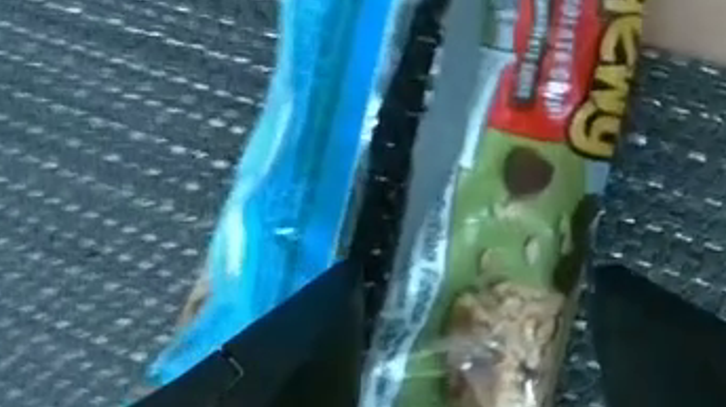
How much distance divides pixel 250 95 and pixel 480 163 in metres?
0.060

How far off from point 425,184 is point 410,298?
0.067 ft

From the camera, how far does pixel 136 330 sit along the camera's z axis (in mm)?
161

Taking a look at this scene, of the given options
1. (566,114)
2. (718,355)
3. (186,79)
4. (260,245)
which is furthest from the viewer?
(186,79)

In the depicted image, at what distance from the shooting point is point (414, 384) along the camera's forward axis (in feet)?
0.384

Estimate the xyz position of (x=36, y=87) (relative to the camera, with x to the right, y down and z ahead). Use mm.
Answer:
(-74, -27, 160)

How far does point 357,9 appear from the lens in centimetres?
10.6

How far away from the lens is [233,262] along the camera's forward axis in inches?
4.81

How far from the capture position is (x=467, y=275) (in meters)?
0.108

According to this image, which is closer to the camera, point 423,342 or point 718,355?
point 718,355

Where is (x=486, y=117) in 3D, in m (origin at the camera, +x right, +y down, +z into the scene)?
(0.019, -0.013, 0.100)

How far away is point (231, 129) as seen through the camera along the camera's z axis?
0.145m

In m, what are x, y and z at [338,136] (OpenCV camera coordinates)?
(-0.004, -0.011, 0.109)

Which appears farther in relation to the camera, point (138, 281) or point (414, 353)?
point (138, 281)

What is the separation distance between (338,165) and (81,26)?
0.264 ft

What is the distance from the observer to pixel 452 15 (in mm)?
102

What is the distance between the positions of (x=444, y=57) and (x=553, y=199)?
0.091ft

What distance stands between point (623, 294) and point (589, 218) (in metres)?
0.014

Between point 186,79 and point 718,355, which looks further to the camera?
point 186,79

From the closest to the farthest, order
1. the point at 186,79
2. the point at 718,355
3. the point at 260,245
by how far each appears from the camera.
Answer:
the point at 718,355 → the point at 260,245 → the point at 186,79

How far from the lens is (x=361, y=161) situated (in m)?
0.109

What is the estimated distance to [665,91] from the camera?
0.115 metres
